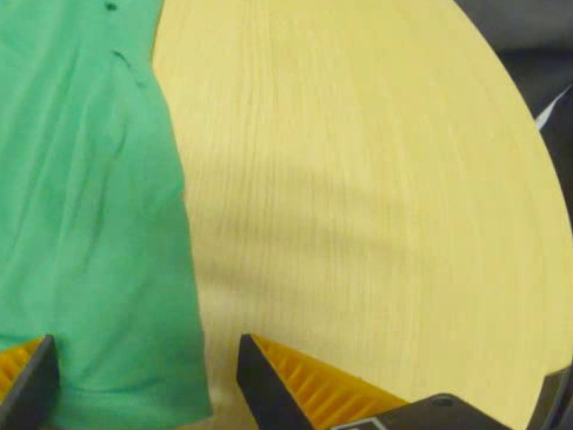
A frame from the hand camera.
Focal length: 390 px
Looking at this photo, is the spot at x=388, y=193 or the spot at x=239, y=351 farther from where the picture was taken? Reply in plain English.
Out of the spot at x=388, y=193 and the spot at x=239, y=351, the one further from the camera is the spot at x=388, y=193.
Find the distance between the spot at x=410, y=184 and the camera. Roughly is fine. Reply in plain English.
Seen from the camera, the spot at x=410, y=184 lies at a depth of 234 mm.
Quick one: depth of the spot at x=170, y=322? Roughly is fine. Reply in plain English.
The camera sees the spot at x=170, y=322 at a depth of 153 mm.
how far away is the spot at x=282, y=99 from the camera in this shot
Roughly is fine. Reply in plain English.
By my estimate, the spot at x=282, y=99 is 232 mm from the camera.
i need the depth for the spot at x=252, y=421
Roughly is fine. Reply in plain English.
The distance from the camera to the spot at x=252, y=421 is 148 mm.
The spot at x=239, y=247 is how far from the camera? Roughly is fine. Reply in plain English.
The z-distance from the camera to the spot at x=239, y=247 is 180 mm.
